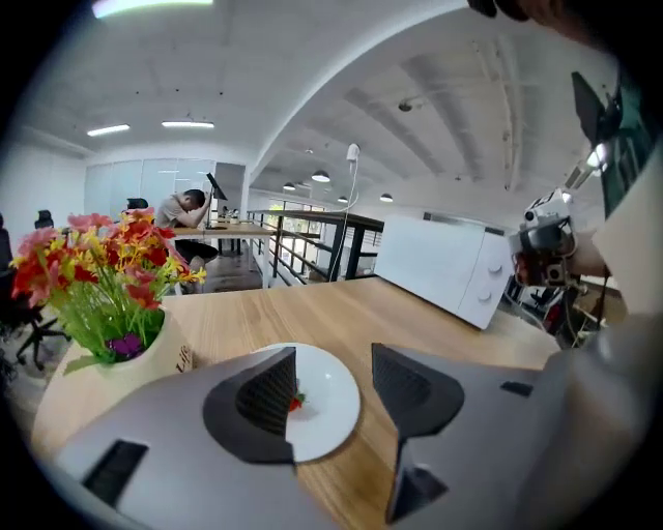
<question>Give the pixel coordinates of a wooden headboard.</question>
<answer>I don't see a wooden headboard.</answer>
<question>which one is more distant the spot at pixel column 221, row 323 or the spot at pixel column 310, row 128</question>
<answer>The spot at pixel column 310, row 128</answer>
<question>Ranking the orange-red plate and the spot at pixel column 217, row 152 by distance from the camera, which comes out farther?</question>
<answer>I don't see any orange-red plate in this image.</answer>
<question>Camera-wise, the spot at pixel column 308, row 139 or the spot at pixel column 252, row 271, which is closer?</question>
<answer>The spot at pixel column 252, row 271</answer>
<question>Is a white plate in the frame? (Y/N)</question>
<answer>Y</answer>
